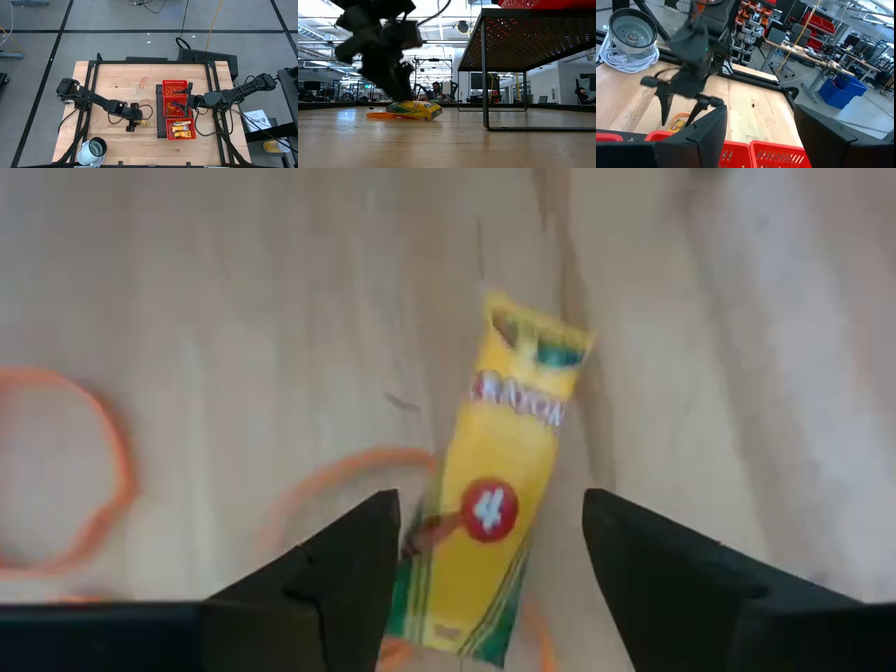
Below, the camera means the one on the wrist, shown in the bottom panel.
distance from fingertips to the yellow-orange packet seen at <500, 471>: 0.3in
